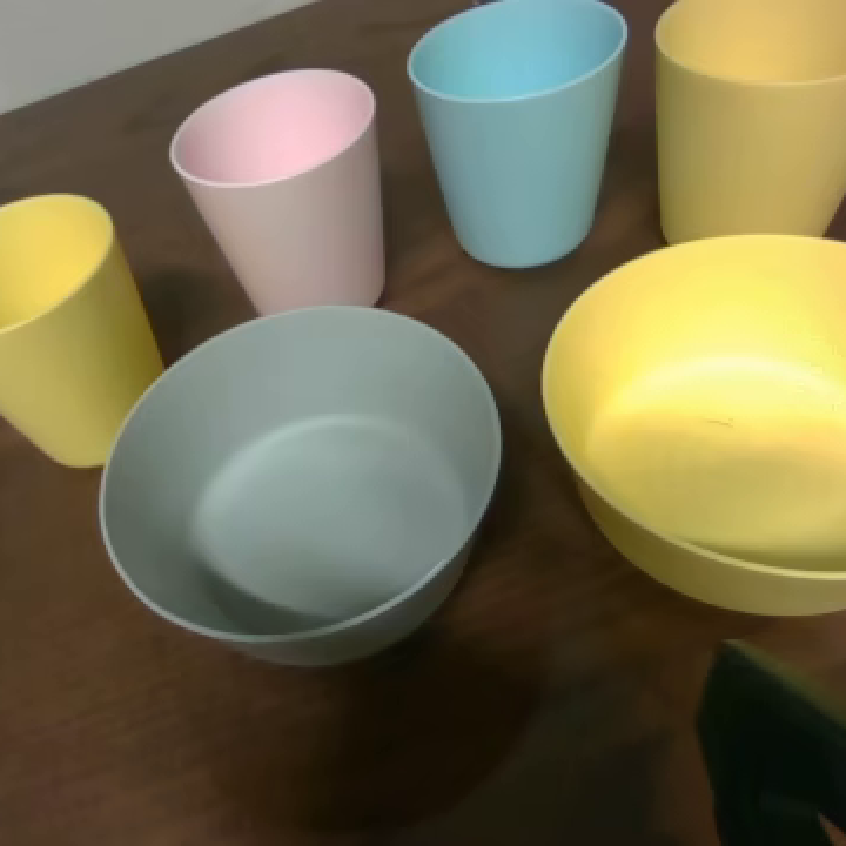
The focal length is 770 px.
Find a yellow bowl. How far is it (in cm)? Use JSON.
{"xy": [804, 407], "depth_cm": 24.3}
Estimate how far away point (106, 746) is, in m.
0.225
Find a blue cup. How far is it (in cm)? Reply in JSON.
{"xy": [515, 59], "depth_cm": 30.1}
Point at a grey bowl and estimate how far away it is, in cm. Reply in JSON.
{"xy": [301, 466], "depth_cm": 27.5}
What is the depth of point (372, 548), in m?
0.247
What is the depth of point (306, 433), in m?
0.281
